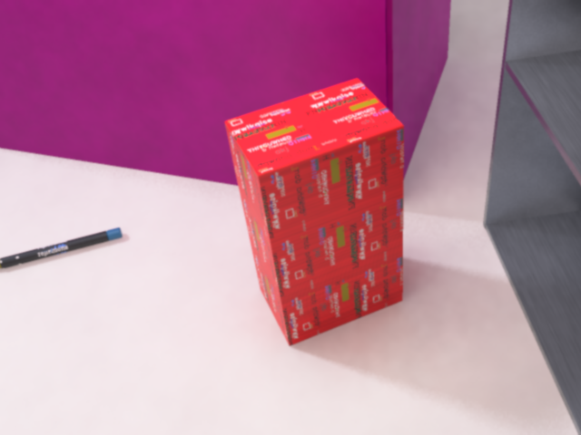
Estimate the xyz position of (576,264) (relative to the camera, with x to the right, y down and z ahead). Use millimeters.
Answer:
(222, 36, 534)

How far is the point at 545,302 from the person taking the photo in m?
0.51

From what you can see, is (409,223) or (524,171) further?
(409,223)

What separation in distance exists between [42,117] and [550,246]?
0.50 metres

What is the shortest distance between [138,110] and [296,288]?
262 millimetres

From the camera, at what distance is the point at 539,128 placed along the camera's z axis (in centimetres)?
51.2

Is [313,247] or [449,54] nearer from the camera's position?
[313,247]

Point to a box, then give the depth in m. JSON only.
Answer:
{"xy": [323, 206], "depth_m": 0.434}

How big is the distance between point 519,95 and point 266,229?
0.692ft

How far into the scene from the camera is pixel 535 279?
1.731 feet

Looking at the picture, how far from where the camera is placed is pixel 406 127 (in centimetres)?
60.5

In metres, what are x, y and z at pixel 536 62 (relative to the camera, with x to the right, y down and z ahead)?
(0.166, -0.105, 0.464)

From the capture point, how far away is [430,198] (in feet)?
2.01

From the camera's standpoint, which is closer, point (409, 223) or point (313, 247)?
point (313, 247)

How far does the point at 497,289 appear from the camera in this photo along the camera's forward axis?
531 mm

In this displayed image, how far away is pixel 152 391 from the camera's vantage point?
49.7 cm

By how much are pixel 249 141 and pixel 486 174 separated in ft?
0.96

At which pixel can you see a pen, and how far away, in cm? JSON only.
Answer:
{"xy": [55, 248], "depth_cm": 60.7}

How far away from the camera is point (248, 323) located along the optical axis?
0.53 metres
